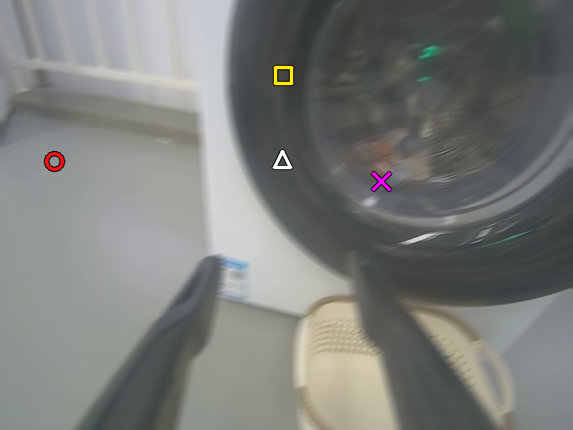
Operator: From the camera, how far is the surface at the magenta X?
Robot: Along the camera's viewing axis, the surface at the magenta X is 44.6 centimetres out.
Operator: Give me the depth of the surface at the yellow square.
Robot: The distance from the camera to the surface at the yellow square is 36.5 centimetres.
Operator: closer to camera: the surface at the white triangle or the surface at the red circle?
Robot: Of the surface at the red circle and the surface at the white triangle, the one nearer the lens is the surface at the white triangle.
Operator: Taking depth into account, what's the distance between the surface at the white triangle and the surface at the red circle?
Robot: The estimated distance from the surface at the red circle to the surface at the white triangle is 114.4 centimetres.
